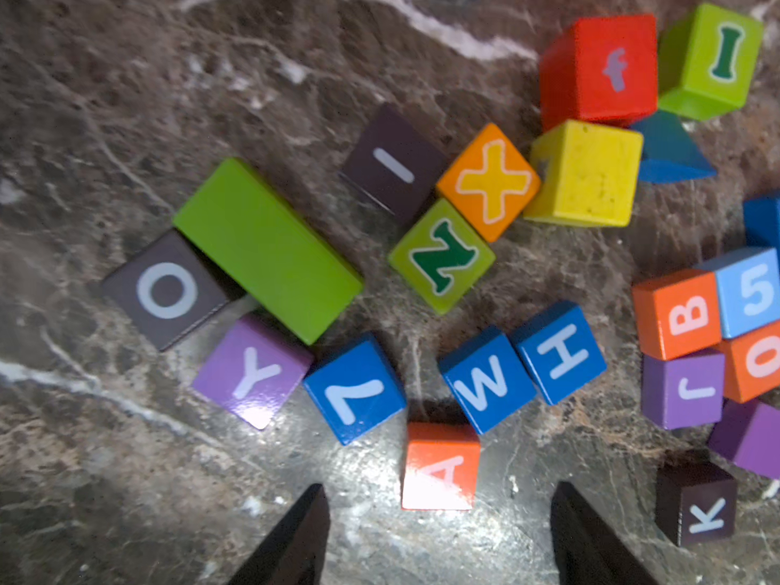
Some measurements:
Would a line sliding down from the top of the photo reach the cube seen at (441, 258) before the blue block seen at (356, 391)?
Yes.

Starting a slow downward pan at the top of the picture, which would a viewer see before the other: the blue block seen at (356, 391) or the cube seen at (441, 258)?
The cube.

